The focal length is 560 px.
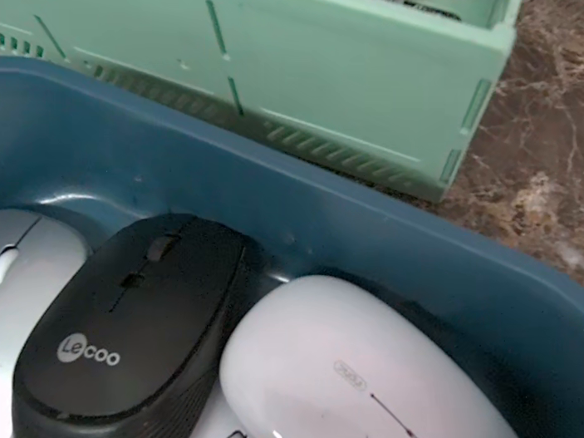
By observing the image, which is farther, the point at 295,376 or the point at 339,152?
the point at 339,152

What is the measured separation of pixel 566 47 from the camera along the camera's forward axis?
9.53 inches

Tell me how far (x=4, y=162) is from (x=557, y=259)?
211 millimetres

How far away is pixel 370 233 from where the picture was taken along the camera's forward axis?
0.163 metres

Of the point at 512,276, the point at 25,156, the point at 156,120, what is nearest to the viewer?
the point at 512,276

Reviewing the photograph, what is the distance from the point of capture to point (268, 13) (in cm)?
16.2

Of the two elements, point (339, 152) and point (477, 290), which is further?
point (339, 152)

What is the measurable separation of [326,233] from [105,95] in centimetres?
7.8

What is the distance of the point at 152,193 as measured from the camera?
0.700 ft

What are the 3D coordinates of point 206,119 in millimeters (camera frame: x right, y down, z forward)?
(-36, -37, 234)

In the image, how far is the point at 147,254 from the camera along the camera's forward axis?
0.189 m

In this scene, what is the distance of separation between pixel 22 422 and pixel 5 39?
0.535ft

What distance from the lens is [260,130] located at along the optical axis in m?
0.226

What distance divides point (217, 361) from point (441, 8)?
0.546ft

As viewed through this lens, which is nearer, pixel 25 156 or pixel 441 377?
pixel 441 377

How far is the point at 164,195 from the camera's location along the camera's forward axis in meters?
0.210

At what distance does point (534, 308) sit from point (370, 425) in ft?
0.177

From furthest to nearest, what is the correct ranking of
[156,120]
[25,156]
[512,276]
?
[25,156] > [156,120] > [512,276]

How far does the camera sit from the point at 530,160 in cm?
22.6

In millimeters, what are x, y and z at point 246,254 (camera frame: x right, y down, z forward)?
(-17, 13, 205)

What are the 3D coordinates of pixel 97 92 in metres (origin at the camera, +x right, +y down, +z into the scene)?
(-0.059, -0.035, 0.170)

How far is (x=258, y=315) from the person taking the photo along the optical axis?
175 millimetres
